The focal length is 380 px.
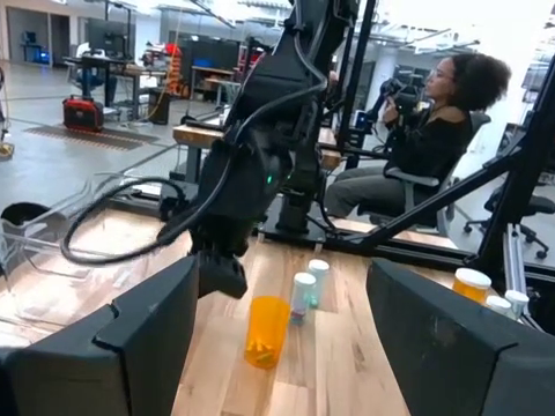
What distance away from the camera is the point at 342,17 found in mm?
404

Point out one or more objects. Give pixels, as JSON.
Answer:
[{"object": "seated person", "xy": [427, 127]}]

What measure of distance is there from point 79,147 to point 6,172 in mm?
1118

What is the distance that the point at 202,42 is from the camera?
4.560 m

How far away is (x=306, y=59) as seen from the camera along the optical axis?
1.287 feet

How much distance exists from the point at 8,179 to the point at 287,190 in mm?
3261

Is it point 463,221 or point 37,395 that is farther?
point 463,221

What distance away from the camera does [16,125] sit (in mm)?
4638

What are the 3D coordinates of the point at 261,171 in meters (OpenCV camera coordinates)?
(-0.015, -0.034, 0.350)

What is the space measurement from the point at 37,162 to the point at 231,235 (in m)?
3.919

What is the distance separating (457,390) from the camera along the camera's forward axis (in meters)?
0.070

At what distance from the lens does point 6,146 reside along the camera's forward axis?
3503mm

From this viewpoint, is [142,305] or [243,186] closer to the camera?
[142,305]

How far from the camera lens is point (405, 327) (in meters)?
0.087

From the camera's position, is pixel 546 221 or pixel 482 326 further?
pixel 546 221

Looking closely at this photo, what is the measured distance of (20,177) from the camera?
310.7 centimetres

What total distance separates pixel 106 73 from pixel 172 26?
1025 millimetres

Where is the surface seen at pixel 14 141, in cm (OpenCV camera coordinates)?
(-296.1, -74.9, 401.4)
